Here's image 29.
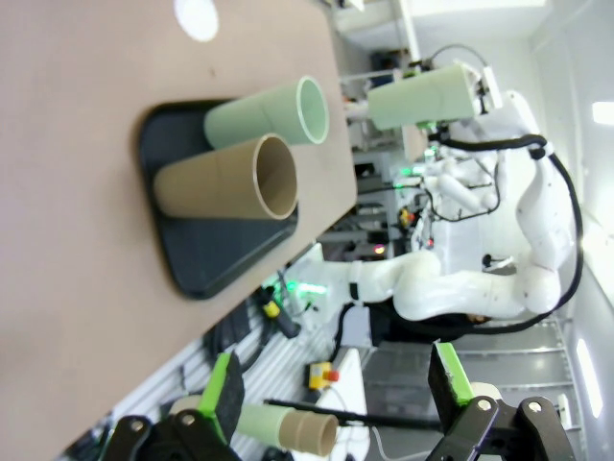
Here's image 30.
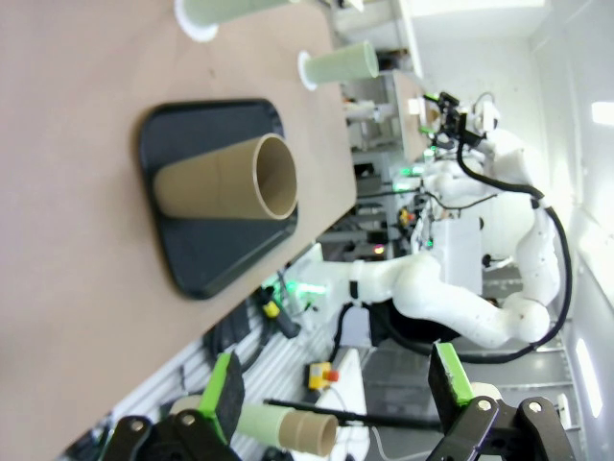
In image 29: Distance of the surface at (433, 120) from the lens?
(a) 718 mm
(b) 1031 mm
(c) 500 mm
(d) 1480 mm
c
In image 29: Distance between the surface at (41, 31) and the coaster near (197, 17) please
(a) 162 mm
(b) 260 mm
b
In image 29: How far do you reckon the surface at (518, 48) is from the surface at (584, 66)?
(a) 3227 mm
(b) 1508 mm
b
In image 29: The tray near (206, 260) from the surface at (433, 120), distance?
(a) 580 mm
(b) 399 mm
b
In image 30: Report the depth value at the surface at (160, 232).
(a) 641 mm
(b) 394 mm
b
